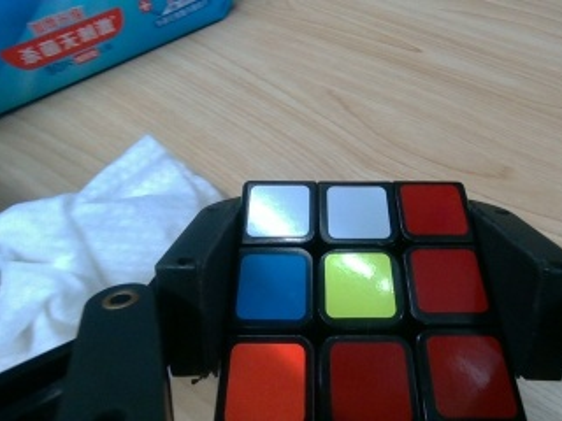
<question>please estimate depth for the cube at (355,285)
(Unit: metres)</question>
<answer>0.080</answer>
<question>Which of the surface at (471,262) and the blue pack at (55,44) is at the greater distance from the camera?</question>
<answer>blue pack at (55,44)</answer>
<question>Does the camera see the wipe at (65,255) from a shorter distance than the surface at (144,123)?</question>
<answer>Yep.</answer>
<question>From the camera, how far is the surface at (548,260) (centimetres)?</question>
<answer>6.3</answer>
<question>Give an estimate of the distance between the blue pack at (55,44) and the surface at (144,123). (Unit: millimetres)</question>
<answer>60</answer>
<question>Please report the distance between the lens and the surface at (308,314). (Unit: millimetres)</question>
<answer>77</answer>
